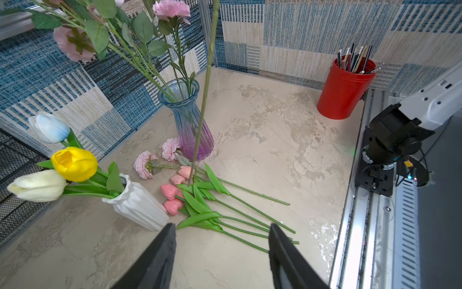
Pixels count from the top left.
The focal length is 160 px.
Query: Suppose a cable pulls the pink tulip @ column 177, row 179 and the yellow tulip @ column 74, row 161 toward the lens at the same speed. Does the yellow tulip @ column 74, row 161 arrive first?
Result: yes
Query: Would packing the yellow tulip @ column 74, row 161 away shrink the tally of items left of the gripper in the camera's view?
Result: yes
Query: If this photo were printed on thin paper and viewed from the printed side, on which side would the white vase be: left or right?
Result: left
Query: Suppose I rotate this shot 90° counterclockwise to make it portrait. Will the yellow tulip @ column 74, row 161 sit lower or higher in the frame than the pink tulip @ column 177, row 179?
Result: lower
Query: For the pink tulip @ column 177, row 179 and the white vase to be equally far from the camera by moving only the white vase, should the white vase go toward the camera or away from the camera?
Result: away from the camera
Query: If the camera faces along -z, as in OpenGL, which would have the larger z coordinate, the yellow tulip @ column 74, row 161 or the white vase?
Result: the yellow tulip
